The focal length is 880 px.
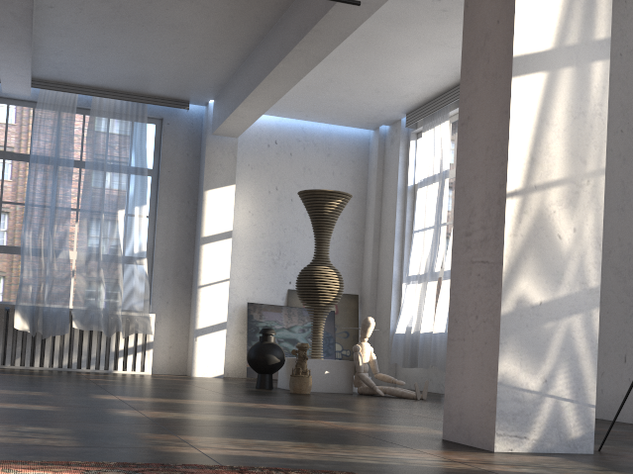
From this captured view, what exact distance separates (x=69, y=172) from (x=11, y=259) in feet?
4.76

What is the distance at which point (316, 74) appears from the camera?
37.3 ft

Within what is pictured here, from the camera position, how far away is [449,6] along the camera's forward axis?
8.98 meters

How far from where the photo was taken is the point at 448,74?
36.3ft

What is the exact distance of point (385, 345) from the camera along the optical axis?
12882 mm

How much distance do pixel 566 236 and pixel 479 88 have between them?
95 centimetres

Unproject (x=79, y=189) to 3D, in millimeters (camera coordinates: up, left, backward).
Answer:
(666, 3354, -12510)

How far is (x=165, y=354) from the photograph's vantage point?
12.7 metres

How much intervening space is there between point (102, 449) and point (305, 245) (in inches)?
396

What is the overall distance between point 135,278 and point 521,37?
8428 millimetres

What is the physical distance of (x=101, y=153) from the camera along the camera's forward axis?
1246cm

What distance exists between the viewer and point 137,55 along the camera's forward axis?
434 inches

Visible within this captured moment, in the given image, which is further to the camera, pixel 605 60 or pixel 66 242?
pixel 66 242

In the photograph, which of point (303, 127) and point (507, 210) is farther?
point (303, 127)

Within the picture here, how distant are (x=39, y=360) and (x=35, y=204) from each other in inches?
85.5

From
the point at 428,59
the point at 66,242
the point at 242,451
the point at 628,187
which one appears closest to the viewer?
the point at 242,451

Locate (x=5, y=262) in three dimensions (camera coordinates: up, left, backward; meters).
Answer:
(-0.36, 4.28, -12.08)

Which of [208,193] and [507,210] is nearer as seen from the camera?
[507,210]

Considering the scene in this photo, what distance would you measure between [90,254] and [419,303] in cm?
455

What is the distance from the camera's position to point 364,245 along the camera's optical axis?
1384 cm

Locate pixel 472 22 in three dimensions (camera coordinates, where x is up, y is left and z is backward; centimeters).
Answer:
(120, -87, -506)

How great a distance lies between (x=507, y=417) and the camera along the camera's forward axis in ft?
14.3

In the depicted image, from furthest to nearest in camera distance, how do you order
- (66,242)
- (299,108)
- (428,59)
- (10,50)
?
(299,108)
(66,242)
(428,59)
(10,50)
